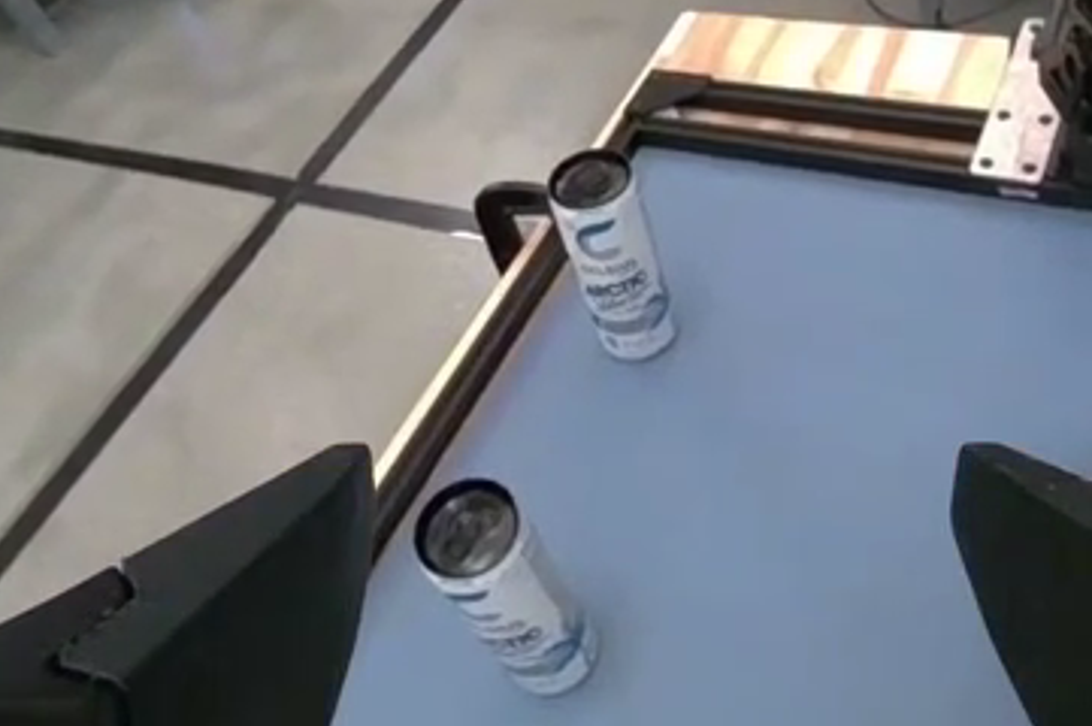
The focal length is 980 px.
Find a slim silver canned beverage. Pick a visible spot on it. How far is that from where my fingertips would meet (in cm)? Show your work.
Where the fingertips would meet: pixel (665, 487), depth ≈ 11.0 cm
Slim silver canned beverage: pixel (482, 555), depth ≈ 46.7 cm
Forward = object depth - fingertip depth = 46.7 - 11.0 = 35.7 cm
Right of the fingertips ≈ -5.4 cm
Down from the fingertips ≈ 9.5 cm
Total distance = √(forward² + right² + down²) = √(35.7² + (-5.4)² + 9.5²) = 37.3 cm
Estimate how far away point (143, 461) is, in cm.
190.9
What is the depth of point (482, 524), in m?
0.479
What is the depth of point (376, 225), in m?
2.186
